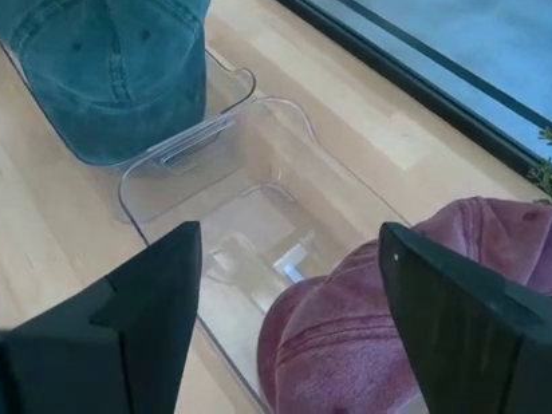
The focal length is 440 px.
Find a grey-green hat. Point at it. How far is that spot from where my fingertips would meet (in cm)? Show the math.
Where the fingertips would meet: pixel (298, 249), depth ≈ 10.9 cm
Grey-green hat: pixel (95, 24), depth ≈ 31.9 cm
Forward = object depth − fingertip depth = 31.9 − 10.9 = 21.0 cm
Right of the fingertips ≈ -12.8 cm
Down from the fingertips ≈ -12.9 cm
Straight-line distance = √(forward² + right² + down²) = √(21.0² + (-12.8)² + (-12.9)²) = 27.8 cm
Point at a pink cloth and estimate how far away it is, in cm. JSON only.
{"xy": [334, 366], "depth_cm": 18.3}
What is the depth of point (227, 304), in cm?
37.6
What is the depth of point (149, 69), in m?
0.352
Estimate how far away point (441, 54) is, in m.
2.051
